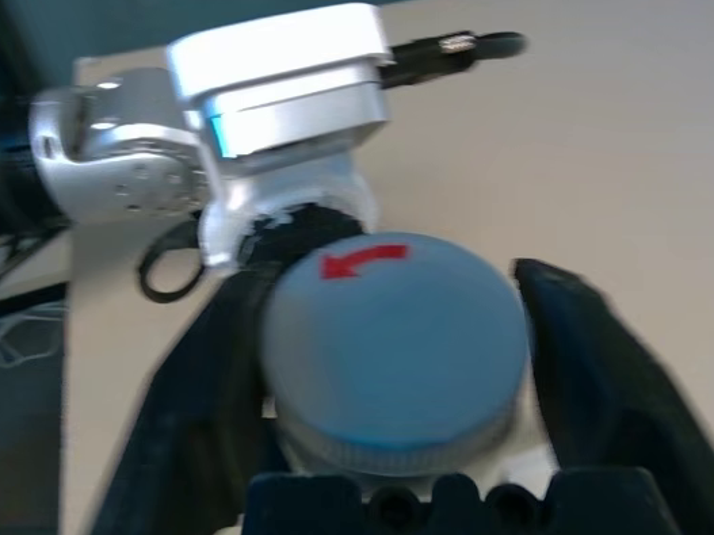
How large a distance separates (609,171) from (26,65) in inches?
48.56

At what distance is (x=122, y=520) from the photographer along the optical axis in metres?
0.068

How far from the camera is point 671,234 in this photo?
376mm

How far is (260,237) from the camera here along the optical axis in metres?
0.175

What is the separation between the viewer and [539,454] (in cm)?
26.8

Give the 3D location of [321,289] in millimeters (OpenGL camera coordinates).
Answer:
(-8, -5, -115)

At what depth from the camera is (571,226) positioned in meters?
0.385

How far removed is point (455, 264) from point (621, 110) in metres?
0.459

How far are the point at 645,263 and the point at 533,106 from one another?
0.208 metres

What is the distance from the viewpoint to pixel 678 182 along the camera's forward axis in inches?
16.30

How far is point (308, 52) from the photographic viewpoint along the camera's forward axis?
0.433 ft

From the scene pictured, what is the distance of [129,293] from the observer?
34.9 centimetres

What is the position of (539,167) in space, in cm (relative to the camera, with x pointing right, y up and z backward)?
(15.0, 8.3, -43.5)

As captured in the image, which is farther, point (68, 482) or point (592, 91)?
point (592, 91)

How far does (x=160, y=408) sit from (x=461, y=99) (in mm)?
489

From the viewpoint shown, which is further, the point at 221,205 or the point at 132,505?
the point at 221,205

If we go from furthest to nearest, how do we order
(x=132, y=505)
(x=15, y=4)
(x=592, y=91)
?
(x=15, y=4) > (x=592, y=91) > (x=132, y=505)

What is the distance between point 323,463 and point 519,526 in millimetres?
45

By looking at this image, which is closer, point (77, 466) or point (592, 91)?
point (77, 466)

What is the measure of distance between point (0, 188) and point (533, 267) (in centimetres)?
20.3

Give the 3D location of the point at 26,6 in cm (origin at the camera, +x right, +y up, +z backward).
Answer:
(-68.2, 53.9, -106.2)

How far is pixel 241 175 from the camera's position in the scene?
16.7 centimetres

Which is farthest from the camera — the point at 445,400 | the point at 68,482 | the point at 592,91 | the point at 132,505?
the point at 592,91
